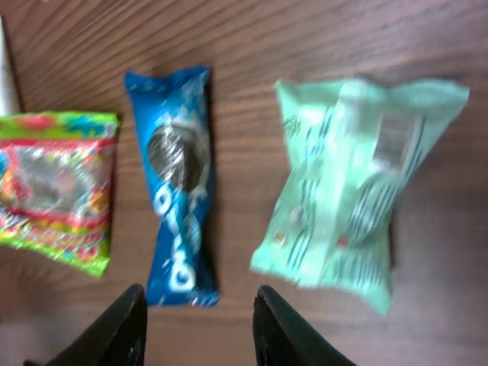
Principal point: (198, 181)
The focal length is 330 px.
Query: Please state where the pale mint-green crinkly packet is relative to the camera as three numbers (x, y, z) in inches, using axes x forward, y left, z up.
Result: (6.0, -3.1, 1.0)
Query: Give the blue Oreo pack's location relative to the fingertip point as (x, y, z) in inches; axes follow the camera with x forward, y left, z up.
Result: (4.6, 0.7, 3.5)
